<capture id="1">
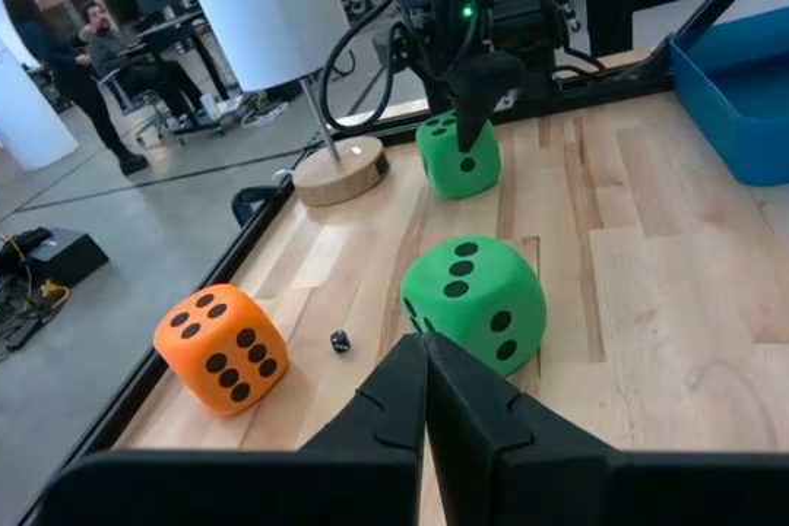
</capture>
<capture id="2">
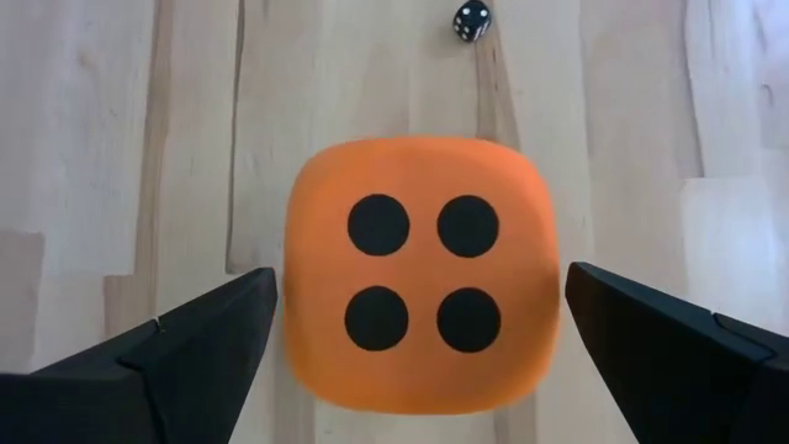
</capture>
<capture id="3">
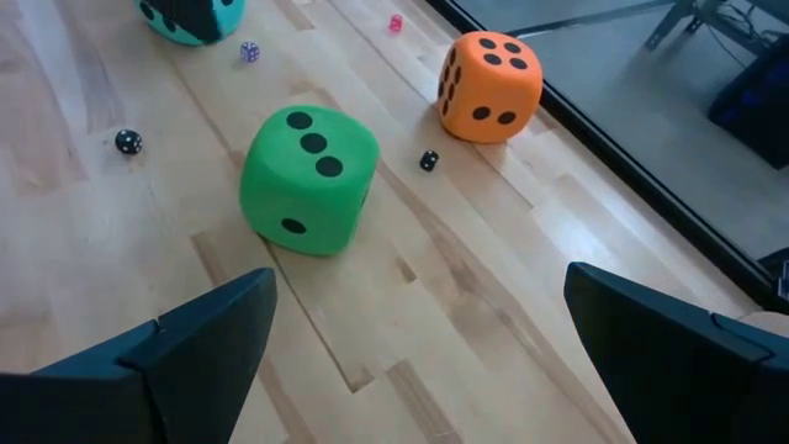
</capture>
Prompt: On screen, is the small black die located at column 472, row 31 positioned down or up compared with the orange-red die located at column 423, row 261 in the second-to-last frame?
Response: up

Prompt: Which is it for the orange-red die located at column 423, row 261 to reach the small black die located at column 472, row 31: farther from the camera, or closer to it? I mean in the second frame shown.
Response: farther

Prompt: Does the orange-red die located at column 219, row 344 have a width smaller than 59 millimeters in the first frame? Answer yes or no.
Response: No

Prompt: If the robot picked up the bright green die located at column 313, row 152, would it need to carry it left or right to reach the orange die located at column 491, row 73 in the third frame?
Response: right

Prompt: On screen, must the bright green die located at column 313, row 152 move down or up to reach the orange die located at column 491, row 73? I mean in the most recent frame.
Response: up

